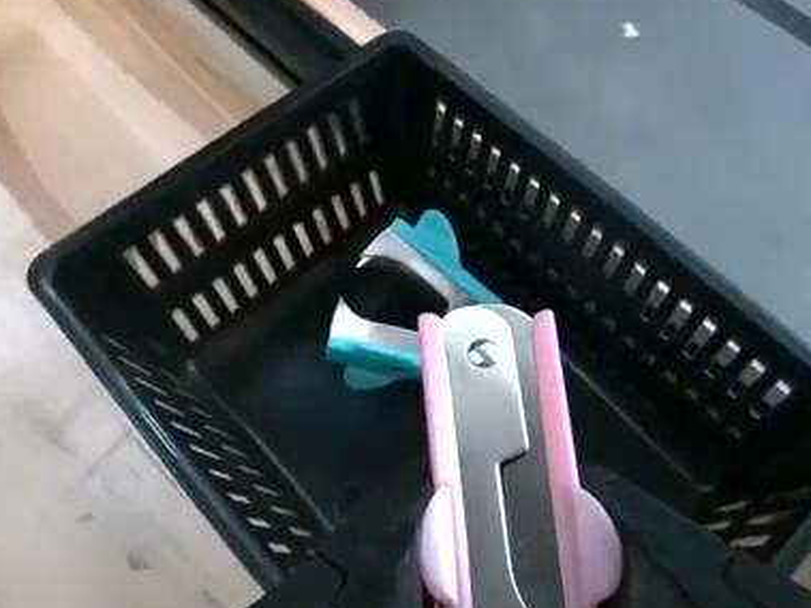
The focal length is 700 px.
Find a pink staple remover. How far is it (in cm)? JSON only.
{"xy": [516, 532], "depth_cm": 10.3}
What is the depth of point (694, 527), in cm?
8.2
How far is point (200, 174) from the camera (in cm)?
16.0
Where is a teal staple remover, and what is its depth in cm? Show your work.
Pixel: (414, 281)
Edge pixels: (337, 363), (459, 250)
Size in the image = √((459 - 337)² + (363 - 250)²) = 166 px
Actual size ≈ 4.4 cm
Depth = focal length × actual size / size in the image = 700 × 4.4 / 166 = 18.6 cm
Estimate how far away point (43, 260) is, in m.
0.149
